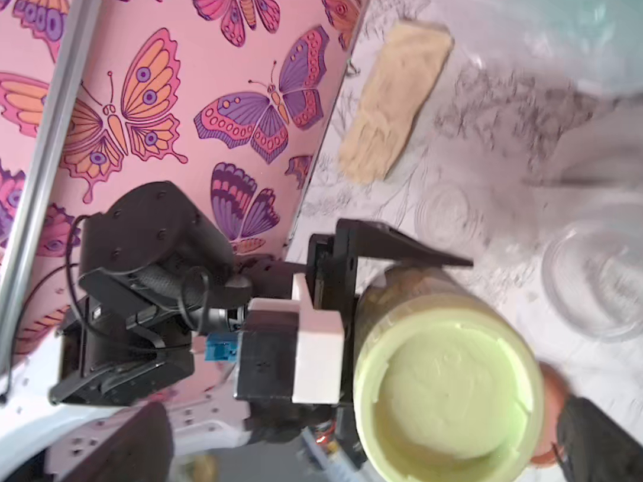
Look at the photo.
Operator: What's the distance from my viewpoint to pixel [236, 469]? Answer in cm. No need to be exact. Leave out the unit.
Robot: 82
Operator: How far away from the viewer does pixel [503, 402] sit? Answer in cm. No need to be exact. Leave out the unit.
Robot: 16
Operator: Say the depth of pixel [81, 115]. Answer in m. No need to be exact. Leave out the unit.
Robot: 0.61
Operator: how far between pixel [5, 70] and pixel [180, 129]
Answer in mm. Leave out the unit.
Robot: 222
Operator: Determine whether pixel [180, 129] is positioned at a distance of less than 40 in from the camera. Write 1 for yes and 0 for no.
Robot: 1
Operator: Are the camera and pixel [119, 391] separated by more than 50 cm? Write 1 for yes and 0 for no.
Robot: 0
